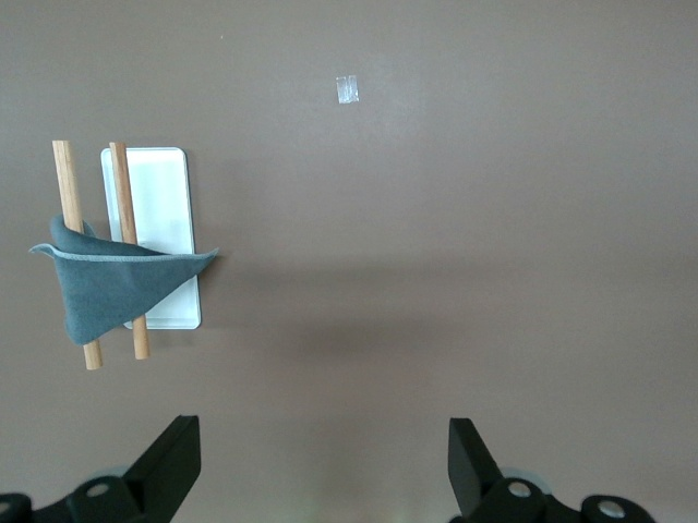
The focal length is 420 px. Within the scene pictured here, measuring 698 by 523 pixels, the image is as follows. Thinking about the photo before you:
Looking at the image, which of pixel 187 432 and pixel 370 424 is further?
pixel 370 424

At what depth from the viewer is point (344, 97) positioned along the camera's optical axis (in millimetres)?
512

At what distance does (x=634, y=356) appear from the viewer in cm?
57.2

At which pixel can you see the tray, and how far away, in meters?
[165,196], 0.541 meters

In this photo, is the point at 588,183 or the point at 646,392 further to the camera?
the point at 646,392

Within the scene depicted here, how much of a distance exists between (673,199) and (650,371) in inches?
9.18

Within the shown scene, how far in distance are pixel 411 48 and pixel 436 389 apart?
0.44 m

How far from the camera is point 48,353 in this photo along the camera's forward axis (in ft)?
1.97

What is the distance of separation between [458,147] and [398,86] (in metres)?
0.10

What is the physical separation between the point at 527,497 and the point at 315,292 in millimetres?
475

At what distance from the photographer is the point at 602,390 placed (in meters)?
0.58

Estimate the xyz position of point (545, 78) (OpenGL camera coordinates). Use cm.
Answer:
(23.1, 22.3, -50.0)

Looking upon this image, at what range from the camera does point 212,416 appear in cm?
61.3

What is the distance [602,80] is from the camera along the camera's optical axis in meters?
0.50

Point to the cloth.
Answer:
(108, 283)

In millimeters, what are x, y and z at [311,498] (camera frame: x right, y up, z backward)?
(-62, -353, -638)

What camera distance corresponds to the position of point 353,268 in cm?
55.7

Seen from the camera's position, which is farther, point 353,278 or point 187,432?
point 353,278

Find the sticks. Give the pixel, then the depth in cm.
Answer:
(68, 180), 41.5 cm

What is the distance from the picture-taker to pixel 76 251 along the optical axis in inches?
16.58
